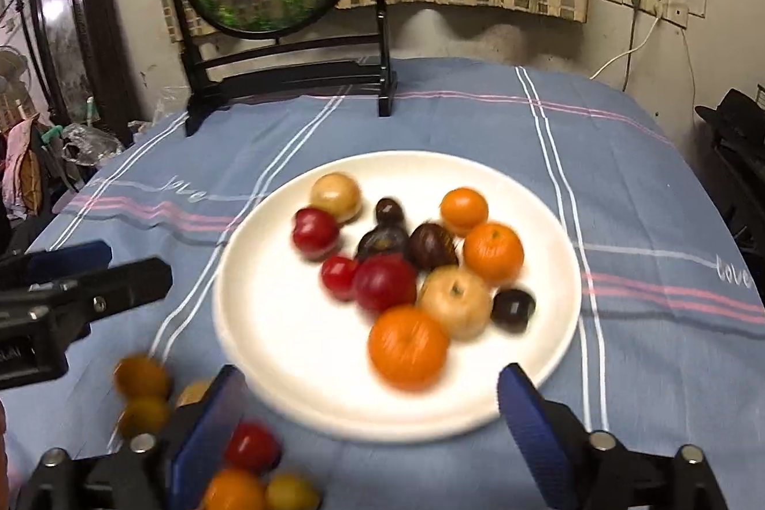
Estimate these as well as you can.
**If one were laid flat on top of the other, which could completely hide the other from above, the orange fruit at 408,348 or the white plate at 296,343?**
the white plate

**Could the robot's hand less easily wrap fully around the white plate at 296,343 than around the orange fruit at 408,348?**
yes

